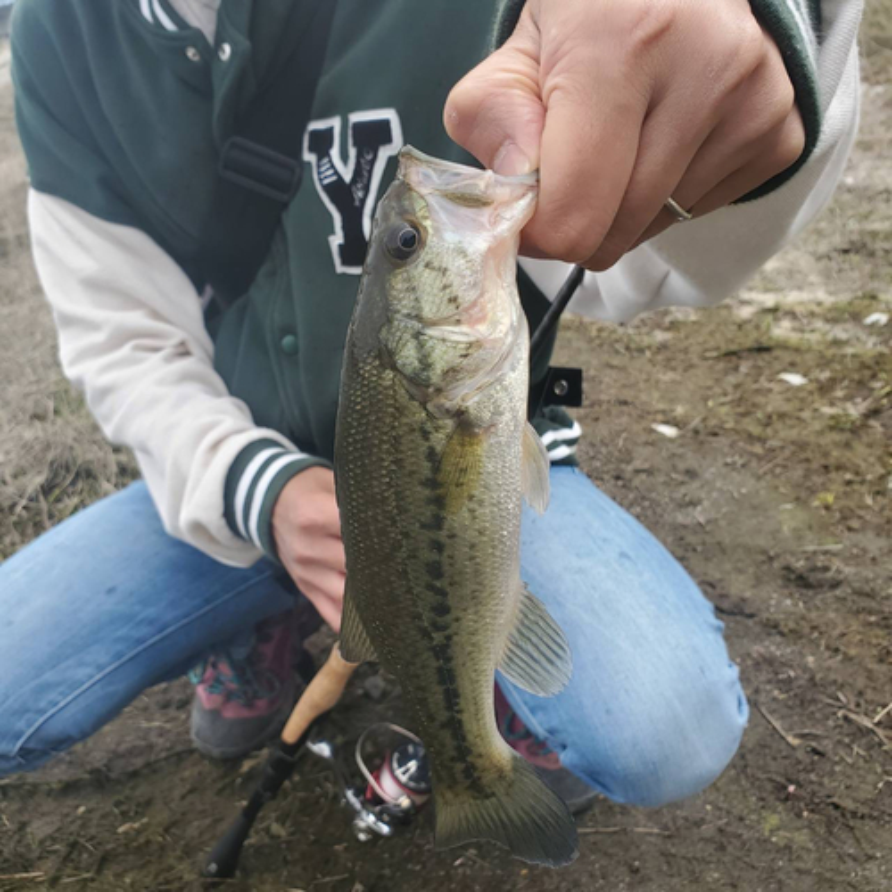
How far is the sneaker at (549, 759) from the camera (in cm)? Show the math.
Edges: (495, 705), (589, 807)
Actual size across the view ≈ 8.8 cm
Apparent size = √((589 − 495)² + (807 − 705)²) = 139 px
Focal length ≈ 950 px
Depth = focal length × actual size / apparent size = 950 × 8.8 / 139 = 60.1 cm
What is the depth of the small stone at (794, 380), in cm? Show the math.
Edges: (778, 377), (807, 382)
Actual size across the view ≈ 2.8 cm
Apparent size = √((807 − 778)² + (382 − 377)²) = 29 px
Depth = focal length × actual size / apparent size = 950 × 2.8 / 29 = 91.7 cm
